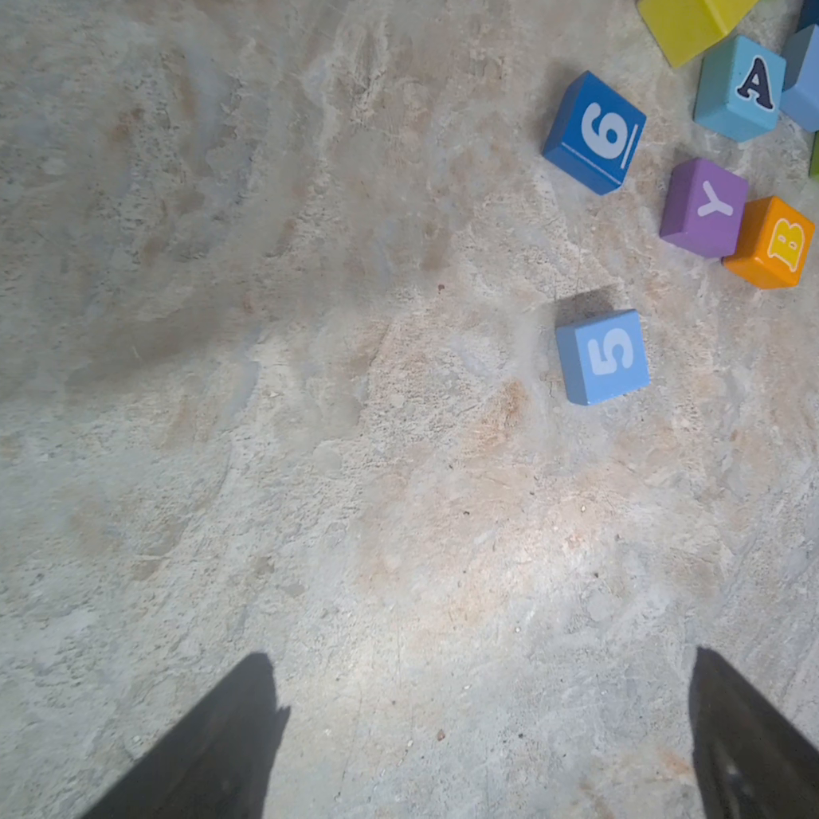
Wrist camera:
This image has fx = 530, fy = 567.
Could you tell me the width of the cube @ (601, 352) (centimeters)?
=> 3.3 centimetres.
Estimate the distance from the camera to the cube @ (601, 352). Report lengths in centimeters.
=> 20.3 centimetres.
